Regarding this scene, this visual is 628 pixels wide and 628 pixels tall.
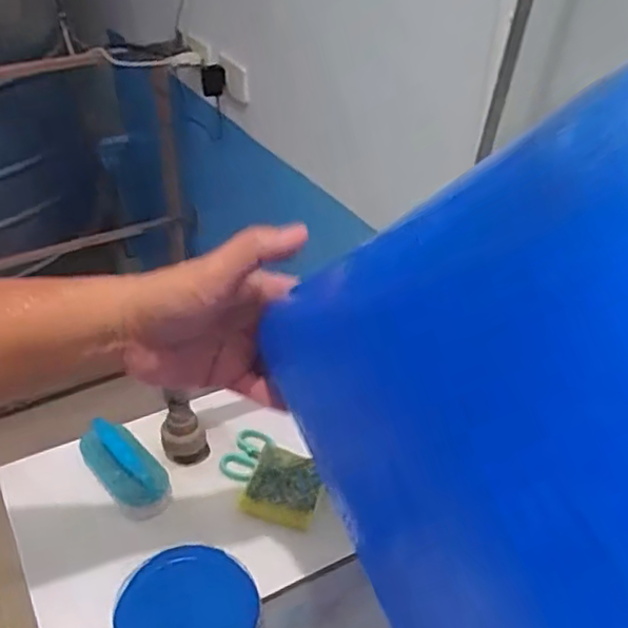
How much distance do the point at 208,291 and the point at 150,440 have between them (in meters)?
0.38

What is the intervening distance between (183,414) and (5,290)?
0.29 metres

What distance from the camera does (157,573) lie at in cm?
54.7

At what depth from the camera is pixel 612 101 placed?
0.610 ft

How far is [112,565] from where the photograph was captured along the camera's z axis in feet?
1.91

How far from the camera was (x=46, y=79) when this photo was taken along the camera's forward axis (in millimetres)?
1581

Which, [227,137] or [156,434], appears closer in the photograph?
[156,434]

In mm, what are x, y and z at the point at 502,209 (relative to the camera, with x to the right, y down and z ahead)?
(63, -34, 231)

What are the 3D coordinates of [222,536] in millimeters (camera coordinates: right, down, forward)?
(-86, 209, 606)

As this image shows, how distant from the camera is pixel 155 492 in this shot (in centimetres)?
62.5

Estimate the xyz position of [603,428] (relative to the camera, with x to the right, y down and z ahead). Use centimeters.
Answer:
(13.2, 5.3, 30.6)

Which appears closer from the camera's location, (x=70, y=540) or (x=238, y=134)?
(x=70, y=540)

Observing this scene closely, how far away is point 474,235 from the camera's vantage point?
0.808 feet

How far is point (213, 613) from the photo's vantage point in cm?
52.6

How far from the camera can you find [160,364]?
417mm

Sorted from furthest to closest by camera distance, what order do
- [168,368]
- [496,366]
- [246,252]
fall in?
1. [168,368]
2. [246,252]
3. [496,366]

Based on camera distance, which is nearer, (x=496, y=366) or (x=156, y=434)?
(x=496, y=366)

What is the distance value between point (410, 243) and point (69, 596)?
18.78 inches

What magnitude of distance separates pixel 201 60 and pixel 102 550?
1144 millimetres

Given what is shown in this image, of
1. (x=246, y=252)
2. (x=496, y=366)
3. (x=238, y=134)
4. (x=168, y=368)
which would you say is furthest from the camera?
(x=238, y=134)

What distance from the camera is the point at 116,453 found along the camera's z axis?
0.64 m

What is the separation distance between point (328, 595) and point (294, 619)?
39mm

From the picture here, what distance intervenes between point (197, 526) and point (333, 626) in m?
0.17
